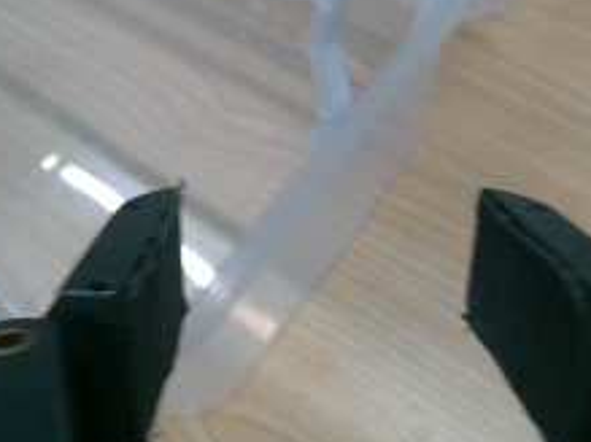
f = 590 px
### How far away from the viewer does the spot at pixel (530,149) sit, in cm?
26.9 cm

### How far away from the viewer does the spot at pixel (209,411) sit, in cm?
22.1 cm

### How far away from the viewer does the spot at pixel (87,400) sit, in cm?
7.3 cm

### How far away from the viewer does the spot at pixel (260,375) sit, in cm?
22.6 cm

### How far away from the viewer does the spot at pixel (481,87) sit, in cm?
28.6 cm

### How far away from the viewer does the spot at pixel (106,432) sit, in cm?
7.4 cm

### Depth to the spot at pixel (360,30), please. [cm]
30.6 cm

